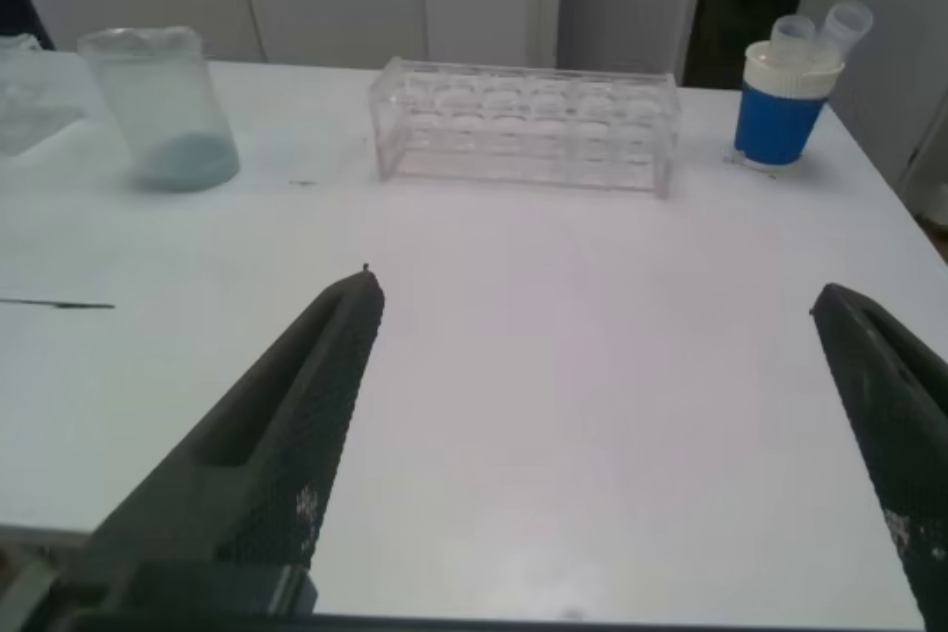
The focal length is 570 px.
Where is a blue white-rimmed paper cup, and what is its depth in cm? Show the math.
Pixel: (783, 93)
Edge pixels: (763, 168), (791, 70)
Apparent size = √((791 − 763)² + (168 − 70)²) = 102 px
Physical size ≈ 8.3 cm
Distance from the camera = focal length × physical size ÷ apparent size = 570 × 8.3 ÷ 102 = 46.4 cm
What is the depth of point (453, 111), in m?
0.44
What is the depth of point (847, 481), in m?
0.28
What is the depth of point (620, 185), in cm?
47.1
